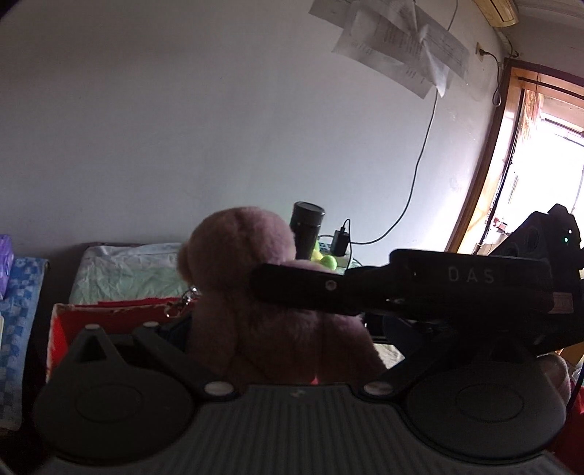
the spot at (275, 158) z distance from camera (millimeters) = 686
the spot at (152, 38) z distance from camera (millimeters) = 387
the spot at (447, 246) z distance from camera (millimeters) = 1462
